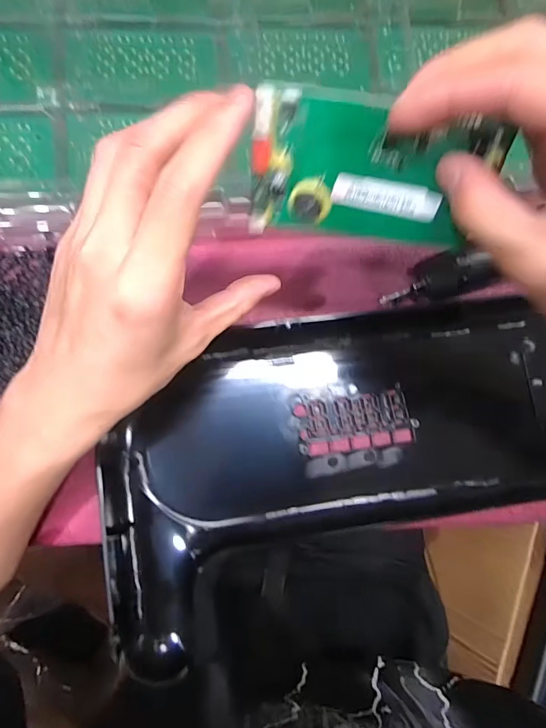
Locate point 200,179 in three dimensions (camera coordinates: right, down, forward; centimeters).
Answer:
(-2.6, -6.6, 15.3)

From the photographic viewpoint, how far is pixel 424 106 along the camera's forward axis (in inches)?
6.17

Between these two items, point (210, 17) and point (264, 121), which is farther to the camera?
point (210, 17)

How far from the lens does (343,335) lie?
31.3 cm

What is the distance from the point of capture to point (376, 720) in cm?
30.7

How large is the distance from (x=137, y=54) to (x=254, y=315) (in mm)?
209

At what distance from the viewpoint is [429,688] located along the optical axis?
292 mm

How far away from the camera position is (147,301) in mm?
163

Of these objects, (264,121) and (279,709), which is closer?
(264,121)

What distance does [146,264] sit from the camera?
158 mm

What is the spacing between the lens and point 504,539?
0.57 metres

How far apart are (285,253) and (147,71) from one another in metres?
0.16

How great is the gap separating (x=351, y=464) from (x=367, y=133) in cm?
21.1

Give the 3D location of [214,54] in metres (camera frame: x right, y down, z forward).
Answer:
(-0.044, -0.231, 0.318)

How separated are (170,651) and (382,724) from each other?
164 millimetres

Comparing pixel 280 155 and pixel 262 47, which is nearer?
pixel 280 155

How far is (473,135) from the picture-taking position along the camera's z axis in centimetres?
17.1

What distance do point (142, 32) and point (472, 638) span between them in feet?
2.43

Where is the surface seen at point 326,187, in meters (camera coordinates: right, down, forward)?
(0.025, -0.081, 0.196)

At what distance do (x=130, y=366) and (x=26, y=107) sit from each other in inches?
9.44

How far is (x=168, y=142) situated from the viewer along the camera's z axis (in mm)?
155

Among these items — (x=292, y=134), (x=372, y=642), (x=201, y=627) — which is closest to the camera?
(x=292, y=134)

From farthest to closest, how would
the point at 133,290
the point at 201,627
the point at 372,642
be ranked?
the point at 372,642 → the point at 201,627 → the point at 133,290
